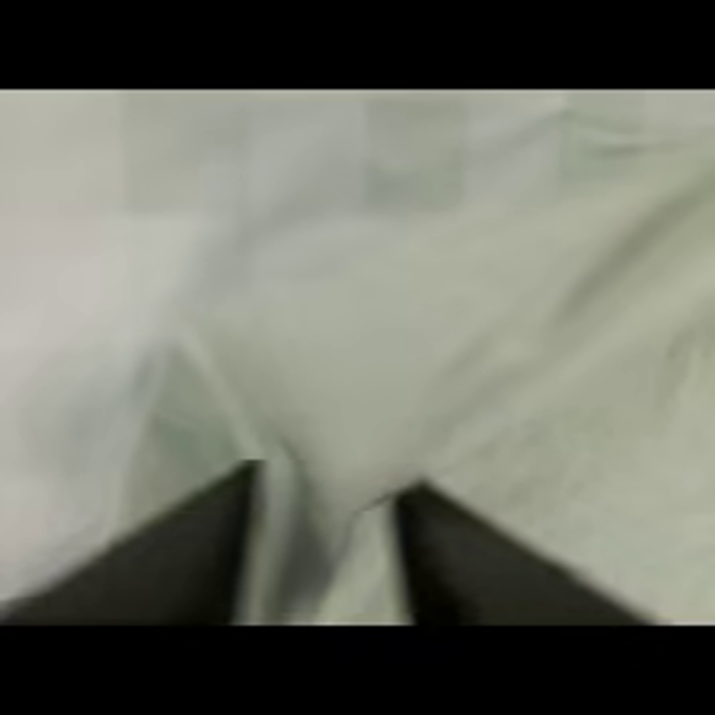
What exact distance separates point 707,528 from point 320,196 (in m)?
0.243

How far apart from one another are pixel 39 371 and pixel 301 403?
8.6 cm

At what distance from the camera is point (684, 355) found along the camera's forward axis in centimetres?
33.2

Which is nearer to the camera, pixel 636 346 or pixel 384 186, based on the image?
pixel 384 186

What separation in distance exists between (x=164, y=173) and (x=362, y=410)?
106 millimetres

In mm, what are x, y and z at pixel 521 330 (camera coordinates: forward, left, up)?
(298, -73, 15)

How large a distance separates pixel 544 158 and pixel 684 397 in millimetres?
127

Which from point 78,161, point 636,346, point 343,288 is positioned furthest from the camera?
point 636,346

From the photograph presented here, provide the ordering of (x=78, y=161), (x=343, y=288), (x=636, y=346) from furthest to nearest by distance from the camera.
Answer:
(x=636, y=346), (x=343, y=288), (x=78, y=161)

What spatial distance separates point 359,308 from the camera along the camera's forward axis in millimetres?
270

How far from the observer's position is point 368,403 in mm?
278

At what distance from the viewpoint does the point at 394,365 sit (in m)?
0.279

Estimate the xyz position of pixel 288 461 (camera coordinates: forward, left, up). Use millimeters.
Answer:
(270, 16, -32)

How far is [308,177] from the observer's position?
25.6cm

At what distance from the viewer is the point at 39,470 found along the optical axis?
238 mm

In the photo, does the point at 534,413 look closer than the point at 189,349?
No

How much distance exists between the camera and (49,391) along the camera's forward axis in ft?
0.772

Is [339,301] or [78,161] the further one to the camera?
[339,301]

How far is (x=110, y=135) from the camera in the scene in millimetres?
231

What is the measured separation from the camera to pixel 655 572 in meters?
0.349

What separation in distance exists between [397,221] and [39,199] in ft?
0.387

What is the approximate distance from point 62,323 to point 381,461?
0.400 feet

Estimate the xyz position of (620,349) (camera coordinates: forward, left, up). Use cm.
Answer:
(31.8, -11.9, 0.8)
